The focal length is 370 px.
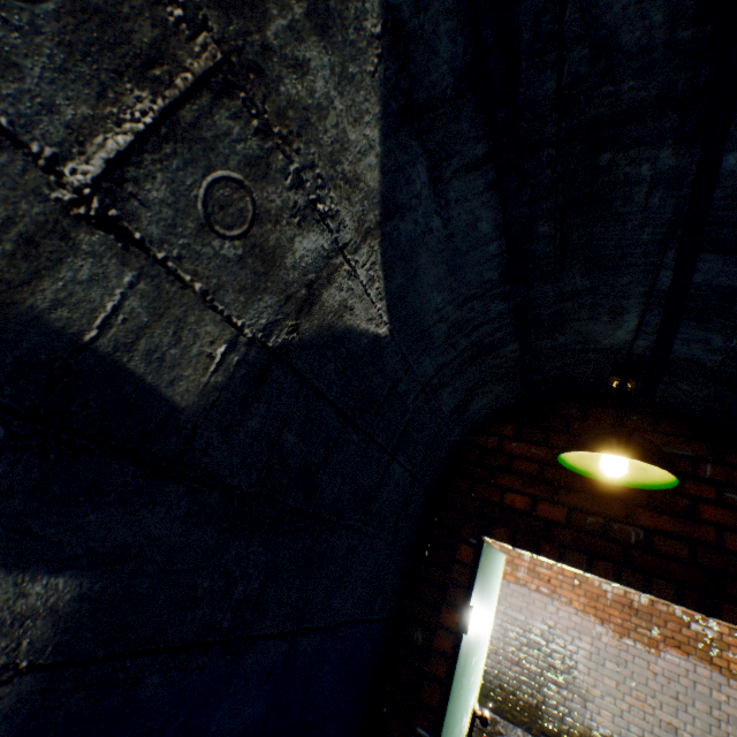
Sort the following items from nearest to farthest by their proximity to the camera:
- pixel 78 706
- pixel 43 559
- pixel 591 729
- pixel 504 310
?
1. pixel 43 559
2. pixel 78 706
3. pixel 504 310
4. pixel 591 729

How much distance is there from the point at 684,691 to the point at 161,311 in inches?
281

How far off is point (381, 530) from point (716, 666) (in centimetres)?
596

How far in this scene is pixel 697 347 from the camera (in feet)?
4.90

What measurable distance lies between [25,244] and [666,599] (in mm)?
2354

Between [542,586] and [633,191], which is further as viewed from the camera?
[542,586]

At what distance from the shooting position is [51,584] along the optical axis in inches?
23.4

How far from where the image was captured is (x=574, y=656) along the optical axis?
16.8 ft

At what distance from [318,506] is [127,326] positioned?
2.69 feet

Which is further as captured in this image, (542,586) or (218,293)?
(542,586)

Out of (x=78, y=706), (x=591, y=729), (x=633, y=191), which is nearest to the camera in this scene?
(x=78, y=706)

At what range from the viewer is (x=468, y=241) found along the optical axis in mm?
1182

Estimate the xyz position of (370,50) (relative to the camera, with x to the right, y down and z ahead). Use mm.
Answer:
(3, -634, 733)

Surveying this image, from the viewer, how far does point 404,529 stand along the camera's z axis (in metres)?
1.91

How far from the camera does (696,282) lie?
4.09 ft

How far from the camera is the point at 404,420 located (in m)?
1.61

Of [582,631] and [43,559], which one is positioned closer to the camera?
[43,559]

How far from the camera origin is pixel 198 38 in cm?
59

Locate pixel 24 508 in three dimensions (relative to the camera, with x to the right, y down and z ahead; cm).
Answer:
(-51, 21, 55)

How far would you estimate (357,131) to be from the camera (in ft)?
2.69

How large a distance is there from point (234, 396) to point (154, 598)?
0.43 metres

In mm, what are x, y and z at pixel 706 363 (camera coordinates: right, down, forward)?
(1400, -21, 1526)

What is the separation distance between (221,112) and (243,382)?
1.75ft
